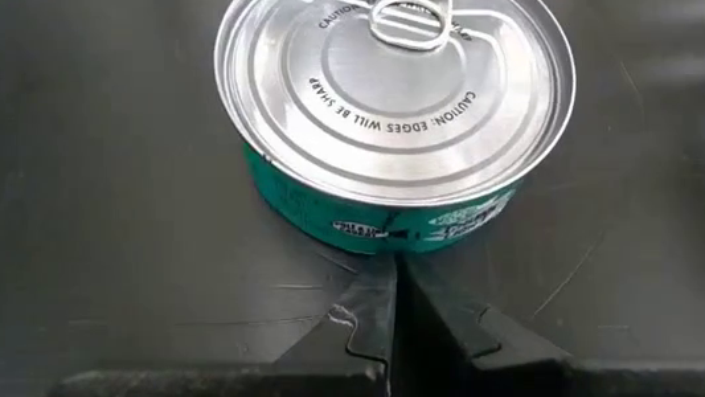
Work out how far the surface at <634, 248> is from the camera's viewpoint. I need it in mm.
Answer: 114 mm
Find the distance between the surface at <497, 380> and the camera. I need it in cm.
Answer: 4.8 cm
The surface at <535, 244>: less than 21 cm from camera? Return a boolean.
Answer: True
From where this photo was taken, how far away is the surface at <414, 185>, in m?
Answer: 0.091 m
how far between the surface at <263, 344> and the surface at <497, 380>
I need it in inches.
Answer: 2.6 in
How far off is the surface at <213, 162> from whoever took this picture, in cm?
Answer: 12.3 cm
